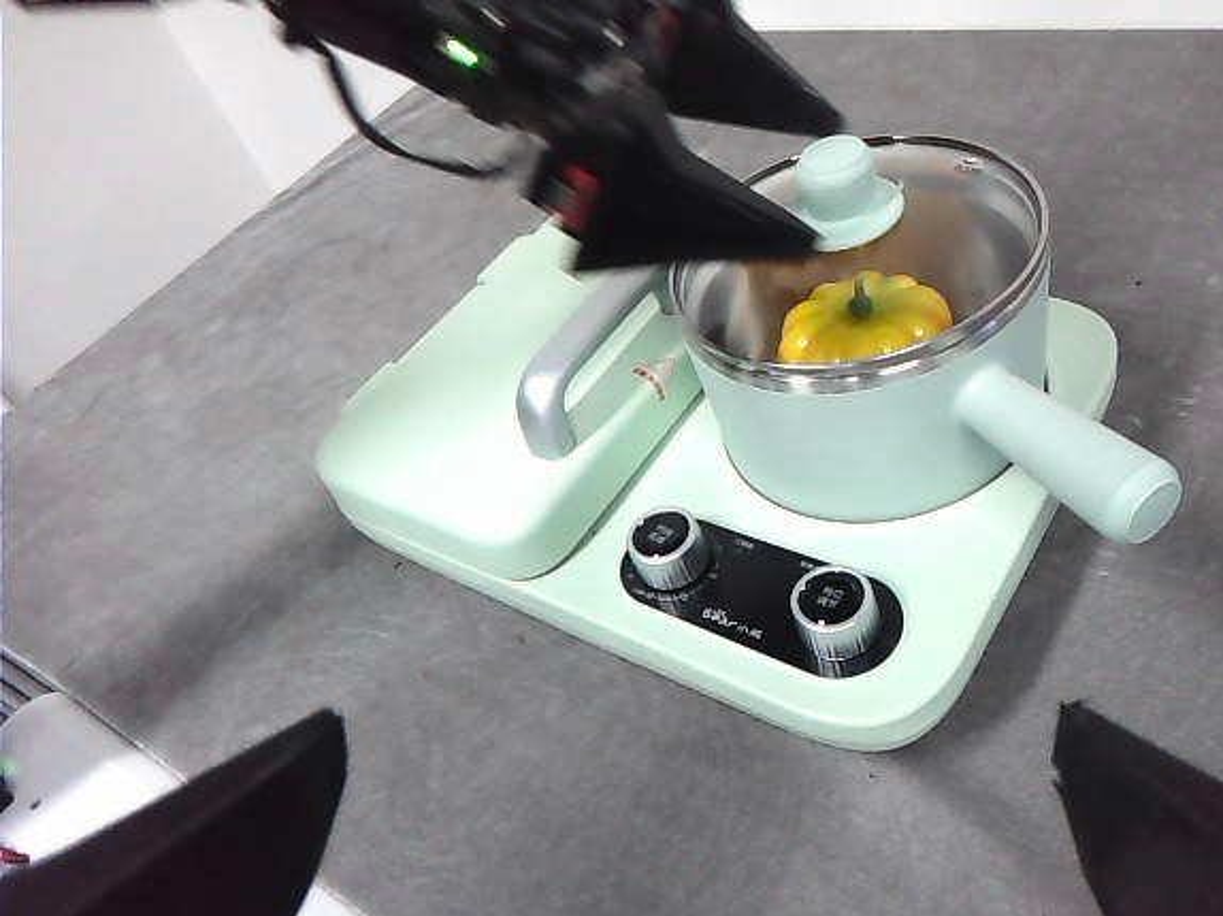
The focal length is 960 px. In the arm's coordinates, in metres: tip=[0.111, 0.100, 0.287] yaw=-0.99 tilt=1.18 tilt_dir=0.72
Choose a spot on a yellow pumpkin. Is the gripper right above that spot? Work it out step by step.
Yellow pumpkin: at (874, 314)
Spot straight below the gripper: below the picture
Offset right in the picture ≈ 0.033 m
Offset up in the picture ≈ 0.299 m
Picture right, in the arm's axes = (cos(yaw), sin(yaw)) = (cos(-0.99), sin(-0.99)) = (0.549, -0.836)
Picture up, in the arm's axes = (-sin(yaw), cos(yaw)) = (0.836, 0.549)
Move = offset right × picture right + offset up × picture up = 0.033 × (0.549, -0.836) + 0.299 × (0.836, 0.549) = (0.268, 0.137) m
New position = tip + move = (0.111, 0.100) + (0.268, 0.137) = (0.379, 0.237) m
Length of the move = √(0.268² + 0.137²) = 0.301 m
Lined up (within 0.02 m)? 0.301 ≥ 0.02, so no
